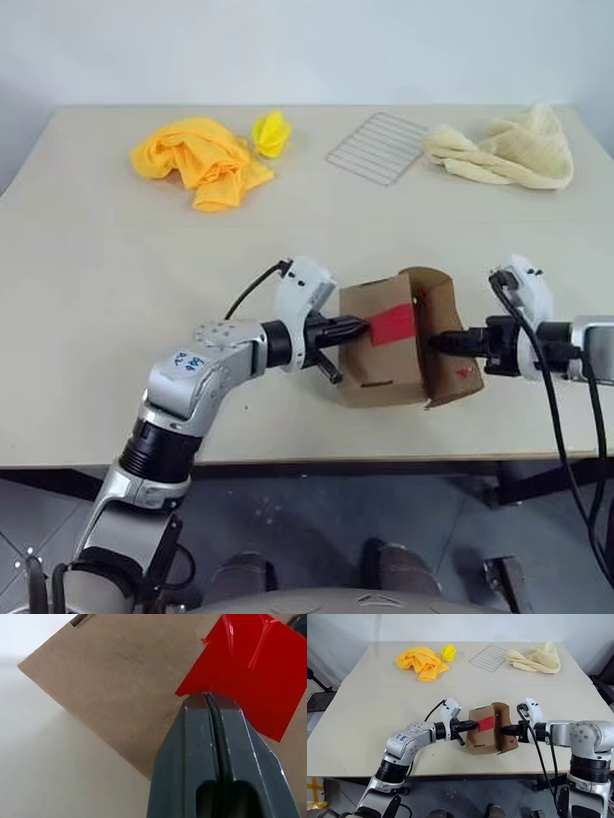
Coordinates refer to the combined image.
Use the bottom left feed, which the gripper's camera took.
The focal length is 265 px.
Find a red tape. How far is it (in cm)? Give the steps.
Position in the image: (250, 664)
Edge pixels: (205, 643), (304, 693)
Apparent size = √((304 − 205)² + (693 − 643)²) = 111 px
True size ≈ 4.7 cm
Distance = focal length × true size ÷ apparent size = 265 × 4.7 ÷ 111 = 11.2 cm
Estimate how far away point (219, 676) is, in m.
0.11
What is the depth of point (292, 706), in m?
0.11
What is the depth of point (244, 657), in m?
0.11
